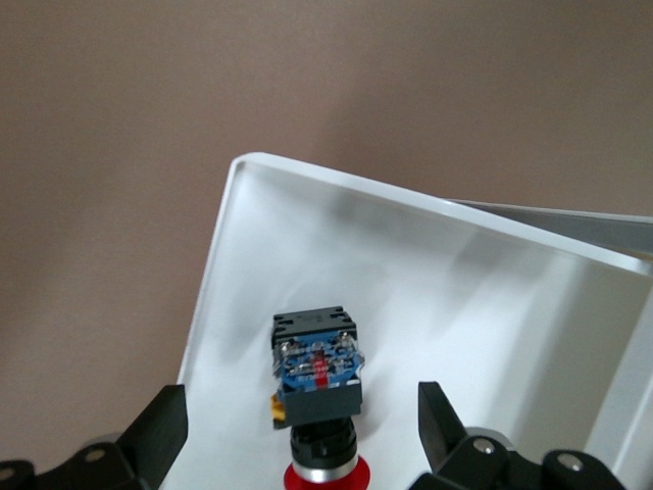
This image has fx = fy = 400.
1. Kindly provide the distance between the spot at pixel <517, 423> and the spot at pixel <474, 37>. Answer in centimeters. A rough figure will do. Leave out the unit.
29
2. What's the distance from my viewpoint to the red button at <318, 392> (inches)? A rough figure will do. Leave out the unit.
6
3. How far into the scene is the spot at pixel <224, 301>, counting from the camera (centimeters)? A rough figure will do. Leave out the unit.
17
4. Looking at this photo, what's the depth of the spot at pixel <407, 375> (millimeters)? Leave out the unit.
191
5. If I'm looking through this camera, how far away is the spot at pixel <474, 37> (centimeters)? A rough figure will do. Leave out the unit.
32
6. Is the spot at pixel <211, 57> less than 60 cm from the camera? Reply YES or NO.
YES
